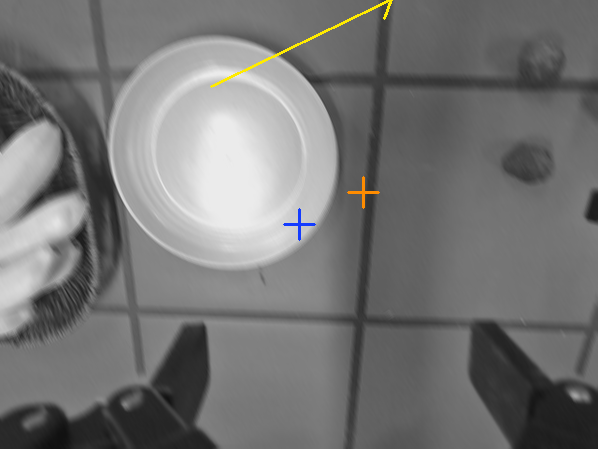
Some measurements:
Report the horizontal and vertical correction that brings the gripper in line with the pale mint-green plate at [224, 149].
Left 9.0 cm, up 5.4 cm
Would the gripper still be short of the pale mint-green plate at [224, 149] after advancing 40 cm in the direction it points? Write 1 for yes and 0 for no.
0
